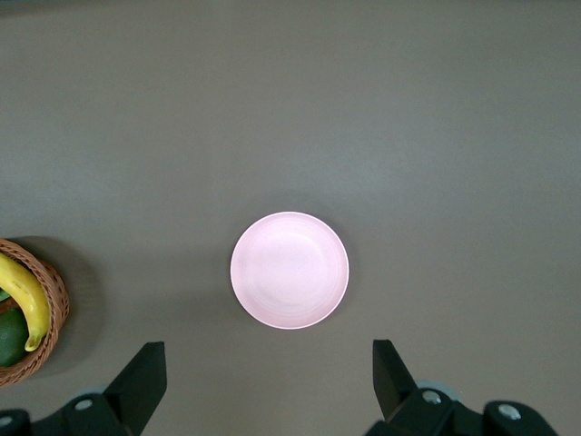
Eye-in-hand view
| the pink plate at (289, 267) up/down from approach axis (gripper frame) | 71 mm down |
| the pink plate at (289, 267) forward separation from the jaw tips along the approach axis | 427 mm |
